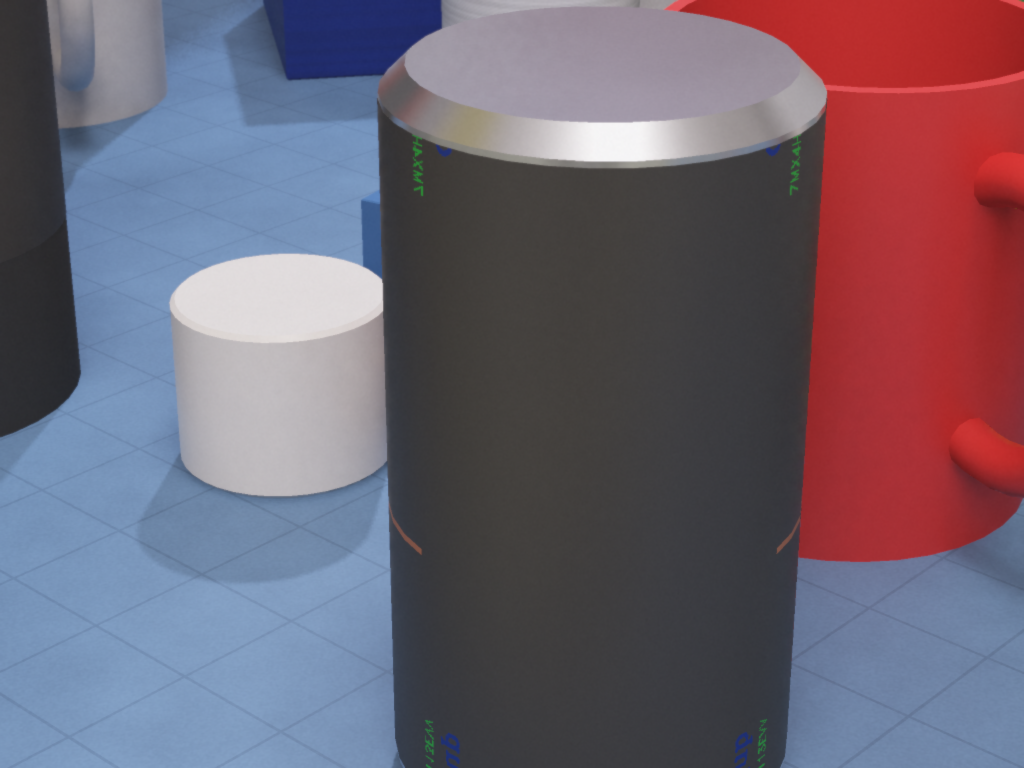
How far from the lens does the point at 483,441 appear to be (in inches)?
12.49

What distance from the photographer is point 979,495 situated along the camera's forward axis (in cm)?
43.6

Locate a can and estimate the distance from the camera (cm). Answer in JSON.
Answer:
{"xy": [596, 386], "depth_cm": 30.8}

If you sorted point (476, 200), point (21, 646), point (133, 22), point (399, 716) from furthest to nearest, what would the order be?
point (133, 22), point (21, 646), point (399, 716), point (476, 200)

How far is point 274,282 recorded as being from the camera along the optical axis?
46.6 centimetres

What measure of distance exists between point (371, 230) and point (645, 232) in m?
0.214

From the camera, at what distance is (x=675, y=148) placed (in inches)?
11.63

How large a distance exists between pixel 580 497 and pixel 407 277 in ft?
0.133

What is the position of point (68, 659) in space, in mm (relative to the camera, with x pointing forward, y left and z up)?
(401, 81, -50)

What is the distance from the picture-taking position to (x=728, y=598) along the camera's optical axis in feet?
1.082

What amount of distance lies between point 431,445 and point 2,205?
0.175m

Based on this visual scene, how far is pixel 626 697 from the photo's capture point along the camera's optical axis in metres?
0.330

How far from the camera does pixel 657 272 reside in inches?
11.87

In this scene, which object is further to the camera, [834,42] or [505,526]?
[834,42]

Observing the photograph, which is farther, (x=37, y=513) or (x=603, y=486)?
(x=37, y=513)

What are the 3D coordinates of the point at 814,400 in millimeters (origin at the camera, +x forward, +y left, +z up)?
(419, -58, -3)

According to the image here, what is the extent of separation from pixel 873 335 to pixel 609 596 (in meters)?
0.111

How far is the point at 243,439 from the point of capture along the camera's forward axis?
451 mm
